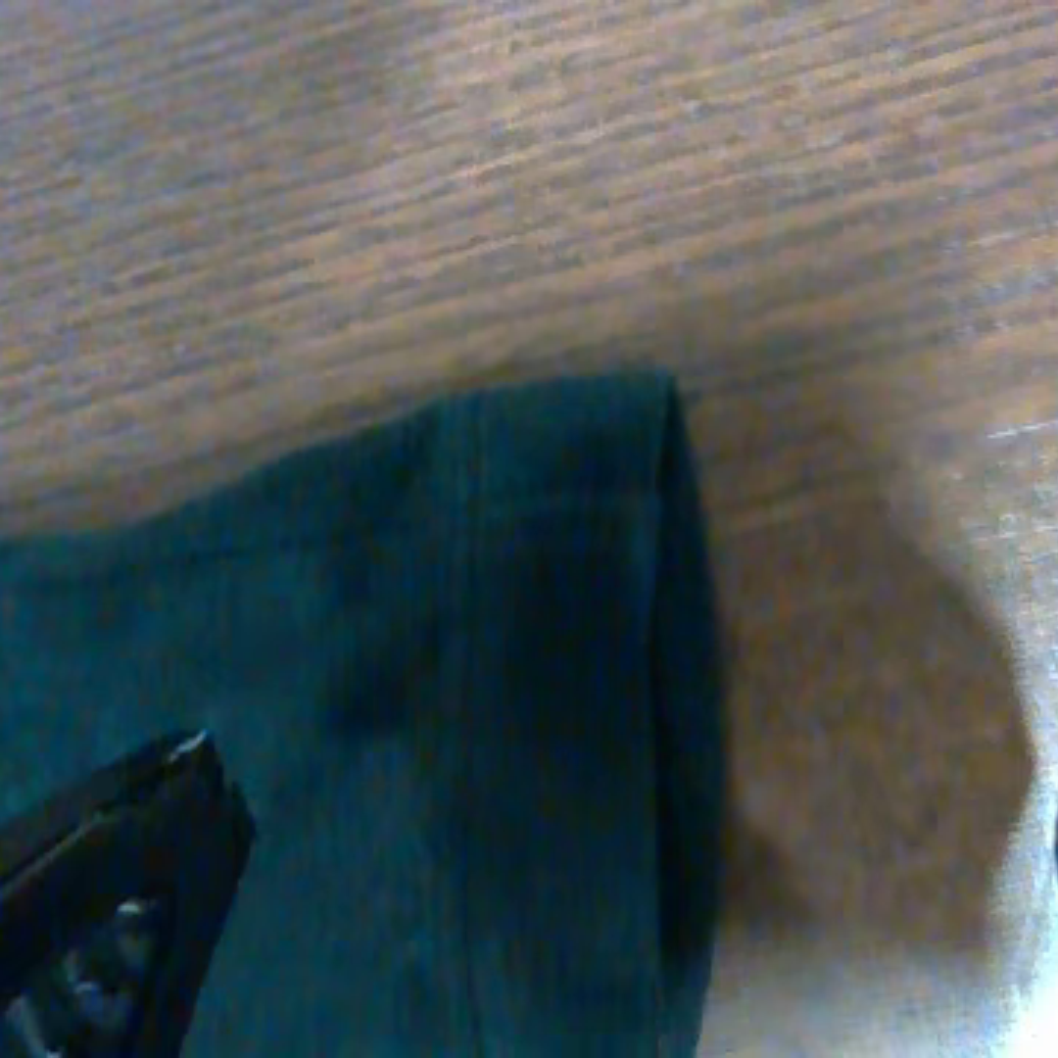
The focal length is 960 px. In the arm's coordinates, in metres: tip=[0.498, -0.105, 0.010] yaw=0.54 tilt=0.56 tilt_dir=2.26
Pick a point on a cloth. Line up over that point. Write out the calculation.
Cloth: pixel (415, 612)
Going straight down, the gripper lands at: (655, 850)
Gap right in the image ~ -0.028 m
Gap up in the image ~ 0.026 m
Image right, in the arm's axes = (cos(yaw), sin(yaw)) = (cos(0.54), sin(0.54)) = (0.858, 0.514)
Image up, in the arm's axes = (-sin(yaw), cos(yaw)) = (-0.514, 0.858)
Move = gap right * image right + gap up * image up = -0.028 * (0.858, 0.514) + 0.026 * (-0.514, 0.858) = (-0.037, 0.008) m
Goal = tip + move = (0.498, -0.105) + (-0.037, 0.008) = (0.461, -0.097) m
Distance to move = sqrt((-0.037)**2 + 0.008**2) = 0.038 m
Lined up already (within 0.02 m)? 0.038 >= 0.02, so no
